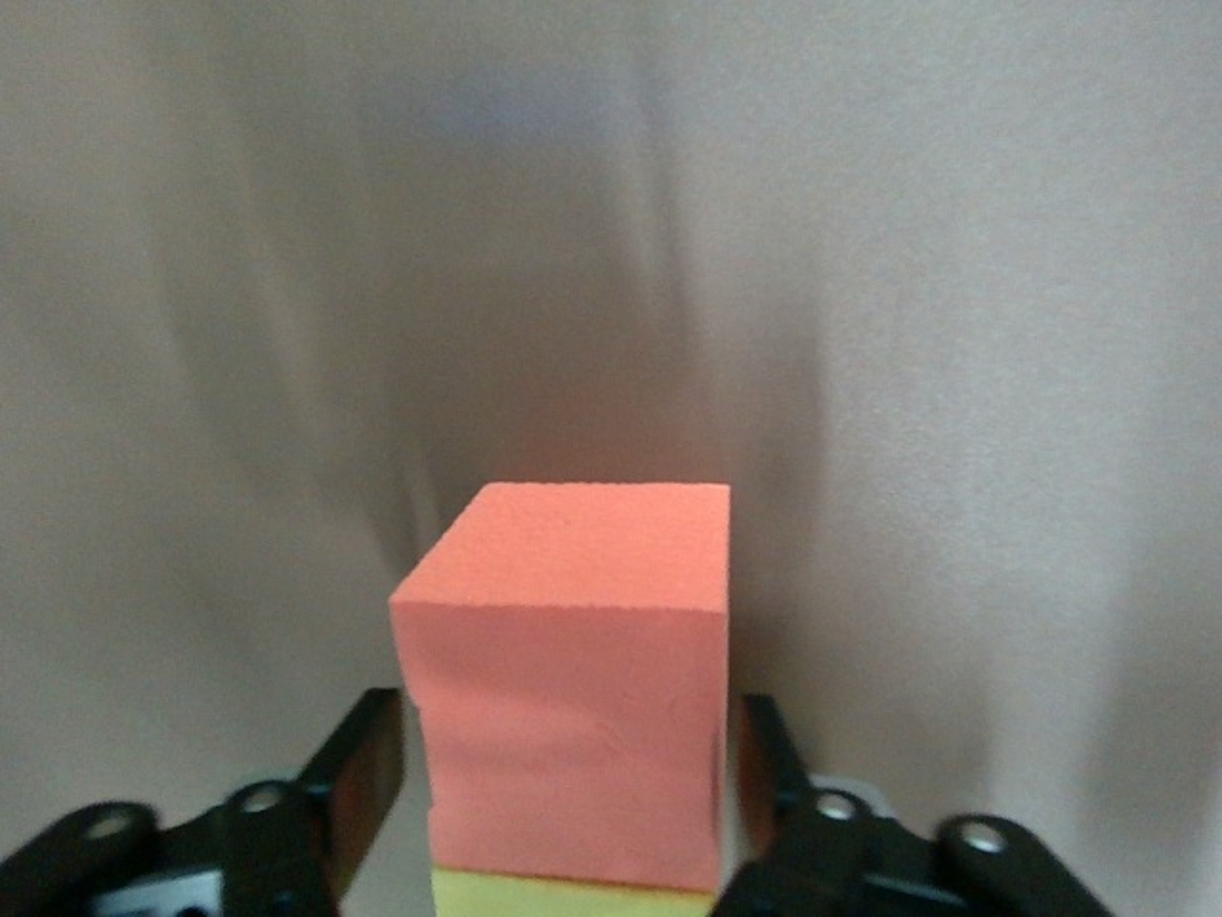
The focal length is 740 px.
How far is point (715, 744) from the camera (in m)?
0.13
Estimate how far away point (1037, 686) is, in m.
0.18
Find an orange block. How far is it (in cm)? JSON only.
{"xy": [562, 621], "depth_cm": 12.1}
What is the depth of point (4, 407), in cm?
19.4
